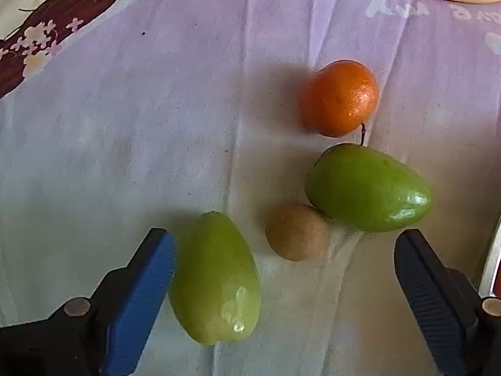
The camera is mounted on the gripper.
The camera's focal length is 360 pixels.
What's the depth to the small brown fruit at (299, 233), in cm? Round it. I'd say 14 centimetres.
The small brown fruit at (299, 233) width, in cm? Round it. Probably around 3 centimetres.
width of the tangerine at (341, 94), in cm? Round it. Roughly 4 centimetres.
